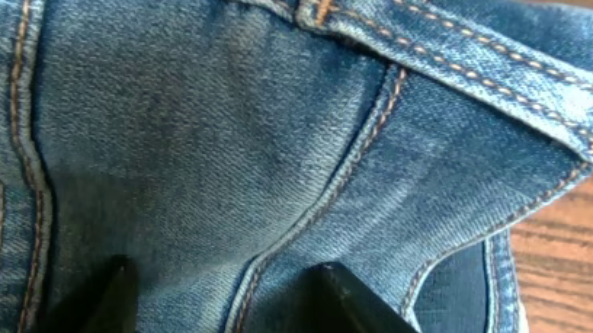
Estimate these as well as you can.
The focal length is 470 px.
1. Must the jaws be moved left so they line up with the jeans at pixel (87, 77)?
yes
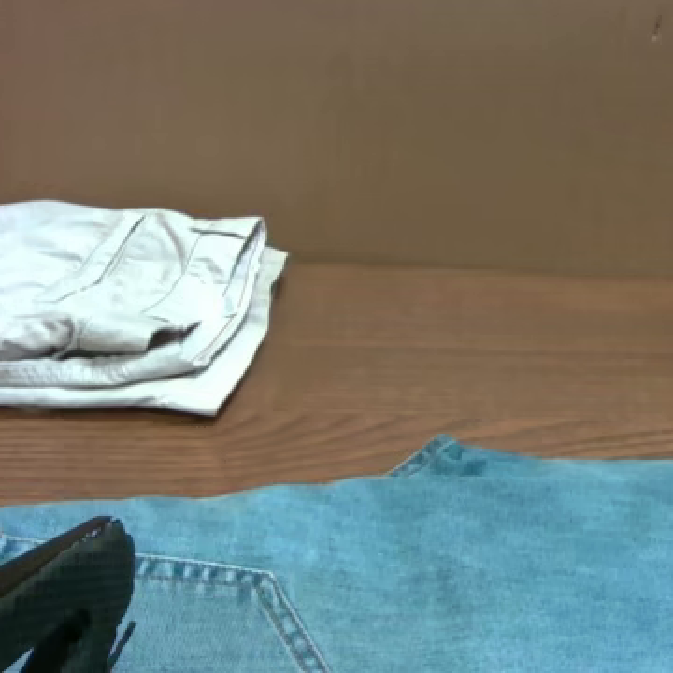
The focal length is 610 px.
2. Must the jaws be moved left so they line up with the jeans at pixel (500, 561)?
no
